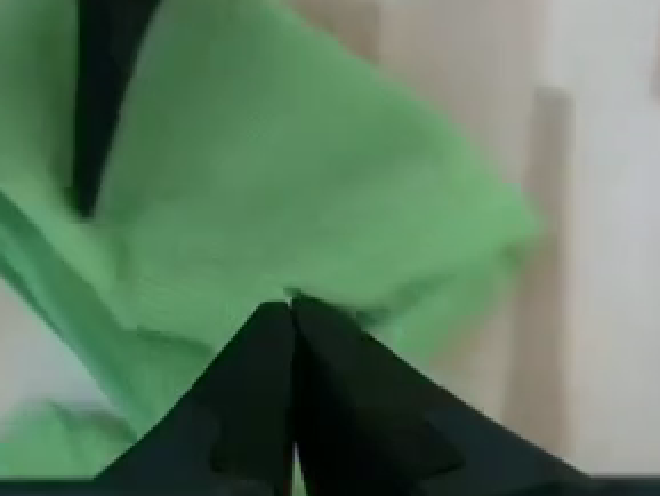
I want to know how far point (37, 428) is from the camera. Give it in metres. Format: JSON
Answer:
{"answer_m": 0.191}
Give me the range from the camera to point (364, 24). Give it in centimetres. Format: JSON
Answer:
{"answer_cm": 21.3}
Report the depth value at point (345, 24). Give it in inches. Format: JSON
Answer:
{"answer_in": 8.4}
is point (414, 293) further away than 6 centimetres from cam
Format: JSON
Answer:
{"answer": true}
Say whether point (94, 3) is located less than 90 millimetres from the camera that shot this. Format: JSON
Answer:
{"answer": false}
